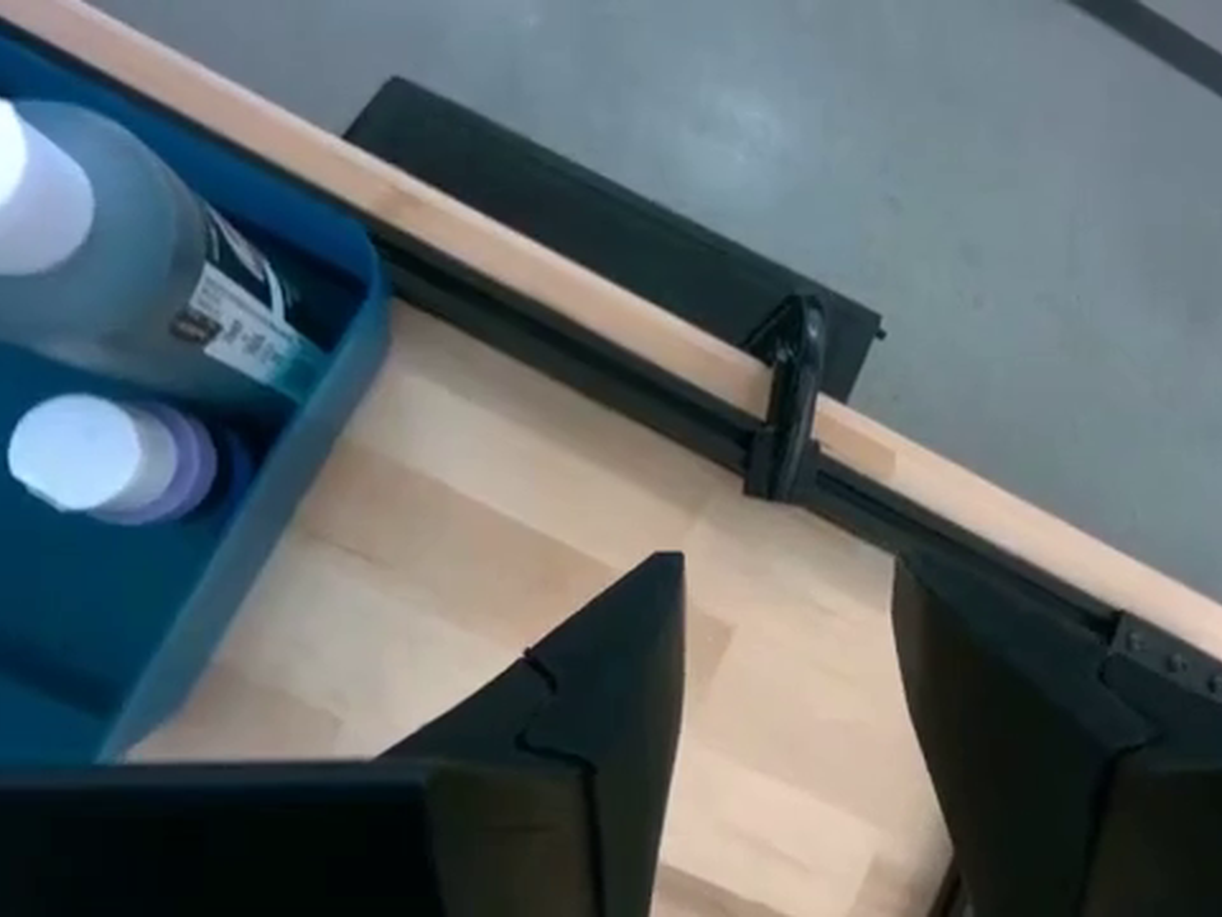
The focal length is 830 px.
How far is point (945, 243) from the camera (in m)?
1.269
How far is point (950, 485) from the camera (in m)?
0.332
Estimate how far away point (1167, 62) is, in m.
1.379
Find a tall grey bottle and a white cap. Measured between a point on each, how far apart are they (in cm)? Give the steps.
Tall grey bottle: pixel (85, 263), depth ≈ 15.4 cm
White cap: pixel (6, 192), depth ≈ 13.6 cm
Gap across the image ≈ 0.8 cm
Depth gap = 15.4 − 13.6 = 1.8 cm
Total distance = √(gap across the image² + depth gap²) = √(0.8² + 1.8²) = 2.0 cm
